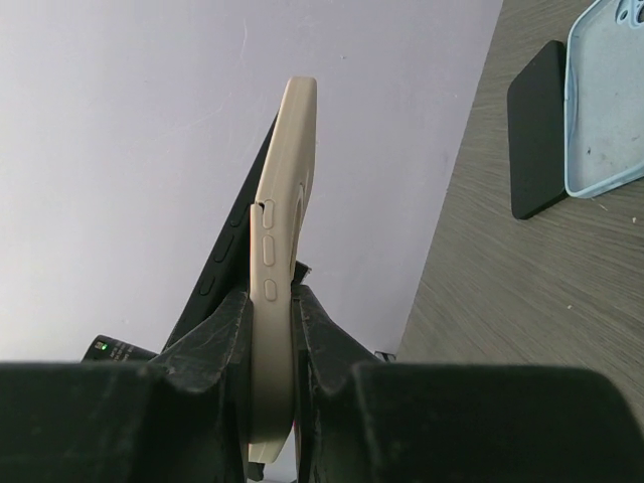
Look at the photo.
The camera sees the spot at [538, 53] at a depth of 408mm.
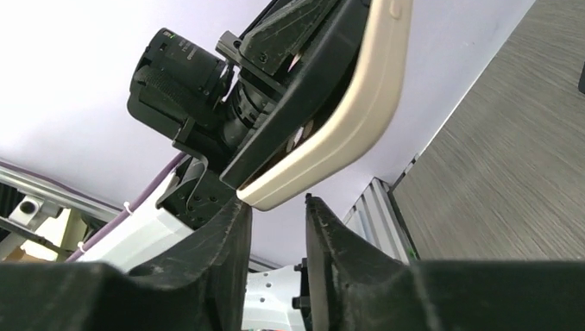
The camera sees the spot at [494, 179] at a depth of 434mm.
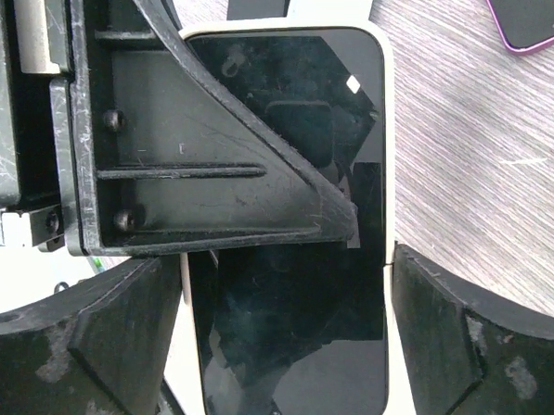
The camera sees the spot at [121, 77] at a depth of 114mm.
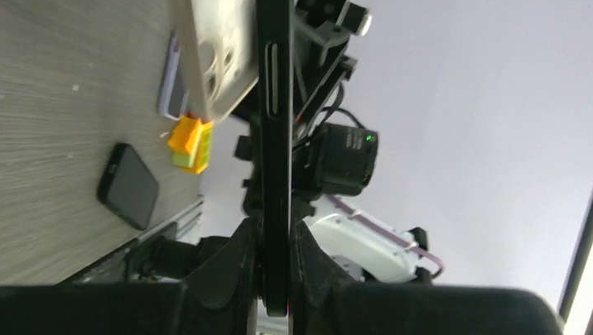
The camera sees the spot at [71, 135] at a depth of 314mm.
